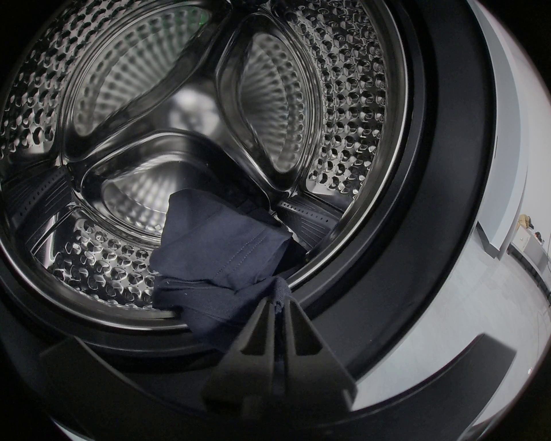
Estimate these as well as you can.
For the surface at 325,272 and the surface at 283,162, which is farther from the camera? The surface at 283,162
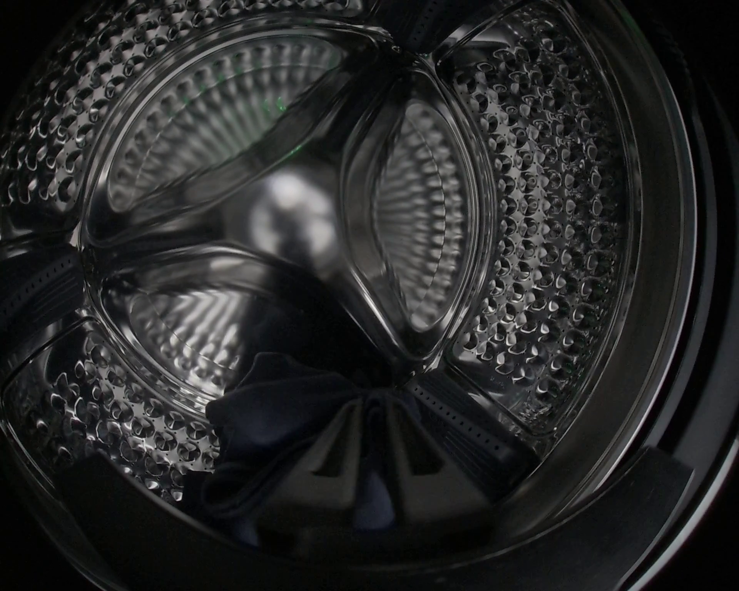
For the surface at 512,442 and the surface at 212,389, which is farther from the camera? The surface at 212,389
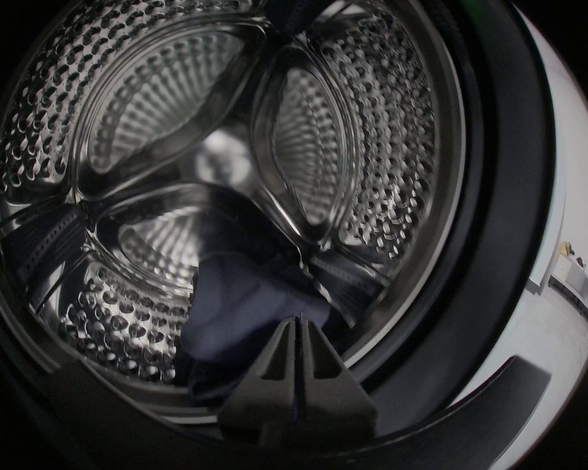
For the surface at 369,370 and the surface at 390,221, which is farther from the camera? The surface at 390,221
